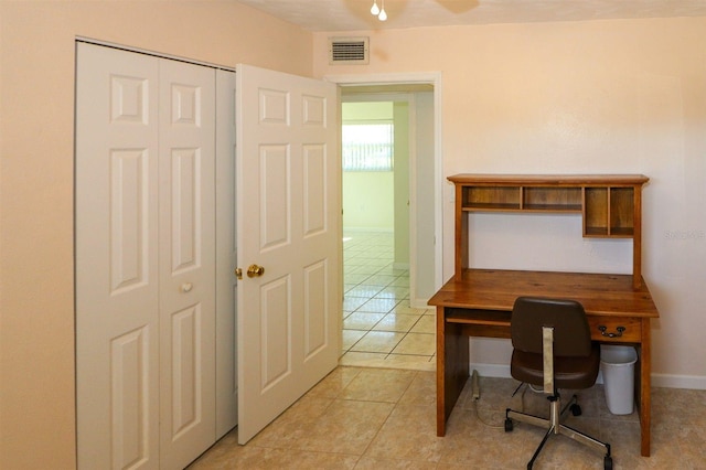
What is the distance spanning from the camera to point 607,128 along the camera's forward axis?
4.29m

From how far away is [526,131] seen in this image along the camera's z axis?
174 inches

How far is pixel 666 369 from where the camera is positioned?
439 centimetres

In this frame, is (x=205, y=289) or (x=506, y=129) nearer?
(x=205, y=289)

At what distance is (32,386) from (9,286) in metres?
0.37

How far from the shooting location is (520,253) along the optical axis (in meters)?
4.50

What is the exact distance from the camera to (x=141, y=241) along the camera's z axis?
297 cm

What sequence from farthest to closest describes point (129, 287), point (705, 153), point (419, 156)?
1. point (419, 156)
2. point (705, 153)
3. point (129, 287)

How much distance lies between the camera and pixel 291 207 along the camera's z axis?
399 cm

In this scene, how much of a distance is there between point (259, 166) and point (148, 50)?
2.88 ft

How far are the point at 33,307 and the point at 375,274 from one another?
615cm

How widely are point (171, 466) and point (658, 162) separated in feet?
10.3

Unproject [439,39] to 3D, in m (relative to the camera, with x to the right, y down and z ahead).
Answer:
(0.54, -1.22, 4.49)

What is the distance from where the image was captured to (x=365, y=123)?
1235 centimetres

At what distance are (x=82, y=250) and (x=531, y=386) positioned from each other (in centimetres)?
277

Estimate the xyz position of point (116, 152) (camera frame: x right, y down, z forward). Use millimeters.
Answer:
(-913, -317, 2791)

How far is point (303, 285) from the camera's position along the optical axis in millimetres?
4191

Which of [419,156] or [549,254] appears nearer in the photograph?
[549,254]

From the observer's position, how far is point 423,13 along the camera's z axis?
4109 mm

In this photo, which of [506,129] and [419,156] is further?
[419,156]

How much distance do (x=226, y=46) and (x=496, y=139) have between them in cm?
178

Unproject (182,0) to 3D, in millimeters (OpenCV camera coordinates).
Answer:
(-753, -1035, 3195)

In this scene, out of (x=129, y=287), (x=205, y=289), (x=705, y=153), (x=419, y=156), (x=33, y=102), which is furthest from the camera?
(x=419, y=156)
